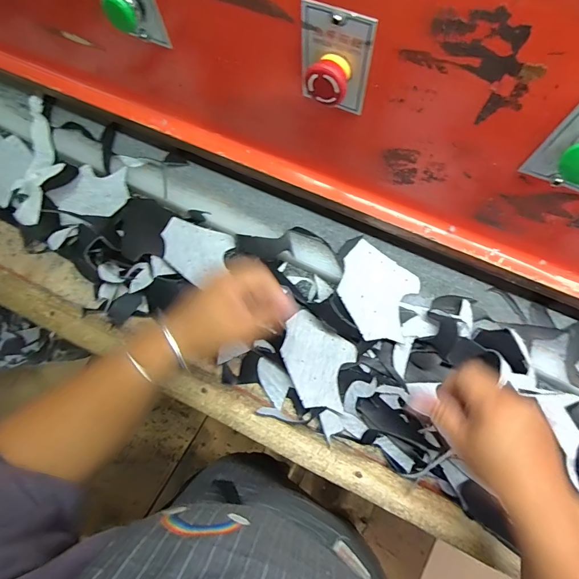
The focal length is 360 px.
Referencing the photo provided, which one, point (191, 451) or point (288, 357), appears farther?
point (191, 451)

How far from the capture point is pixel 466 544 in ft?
1.240

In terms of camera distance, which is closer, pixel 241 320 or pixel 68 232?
pixel 241 320

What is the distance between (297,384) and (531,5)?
387mm

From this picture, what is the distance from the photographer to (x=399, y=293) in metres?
0.476

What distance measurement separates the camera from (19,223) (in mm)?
514

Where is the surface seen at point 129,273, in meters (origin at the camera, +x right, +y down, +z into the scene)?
(-0.220, -0.021, 0.497)

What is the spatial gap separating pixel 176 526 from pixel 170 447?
1113mm

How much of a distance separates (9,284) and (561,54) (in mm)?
618

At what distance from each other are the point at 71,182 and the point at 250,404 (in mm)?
429

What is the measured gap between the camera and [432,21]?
9.83 inches

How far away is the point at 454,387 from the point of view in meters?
0.328

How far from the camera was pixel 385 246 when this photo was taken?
19.89 inches

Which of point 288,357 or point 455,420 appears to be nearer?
point 455,420

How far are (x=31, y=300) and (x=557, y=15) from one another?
587 mm

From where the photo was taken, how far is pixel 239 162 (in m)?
0.489

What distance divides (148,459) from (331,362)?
101.7cm

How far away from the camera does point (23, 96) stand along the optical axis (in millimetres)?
572

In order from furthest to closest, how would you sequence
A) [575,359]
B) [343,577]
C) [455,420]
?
[575,359], [455,420], [343,577]

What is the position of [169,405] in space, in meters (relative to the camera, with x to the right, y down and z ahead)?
(-0.420, 0.406, 1.271)

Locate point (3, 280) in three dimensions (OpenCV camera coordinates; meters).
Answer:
(-0.382, -0.012, 0.484)

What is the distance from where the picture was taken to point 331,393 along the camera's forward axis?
1.482 ft

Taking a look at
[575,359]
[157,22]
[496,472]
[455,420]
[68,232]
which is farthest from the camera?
[68,232]
